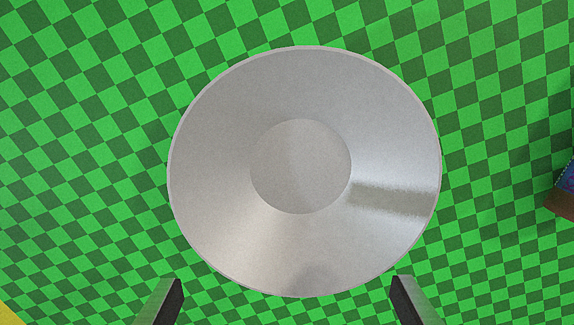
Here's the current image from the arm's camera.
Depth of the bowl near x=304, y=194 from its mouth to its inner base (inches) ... 1.4
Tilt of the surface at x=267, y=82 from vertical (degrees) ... 46
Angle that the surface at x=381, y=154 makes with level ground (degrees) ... 44
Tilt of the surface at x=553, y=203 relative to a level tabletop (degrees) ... 74
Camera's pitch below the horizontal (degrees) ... 70
